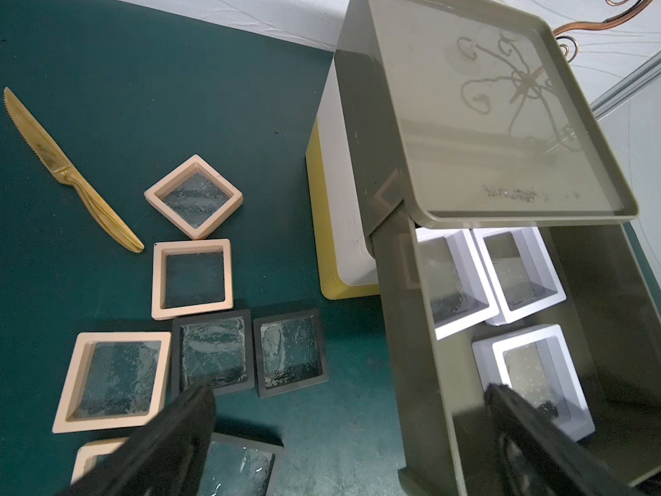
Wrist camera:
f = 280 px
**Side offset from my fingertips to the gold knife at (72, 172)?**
My estimate is 28 centimeters left.

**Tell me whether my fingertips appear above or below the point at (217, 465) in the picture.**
The fingertips appear above the point at (217, 465) in the picture.

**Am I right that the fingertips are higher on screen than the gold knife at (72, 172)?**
No.

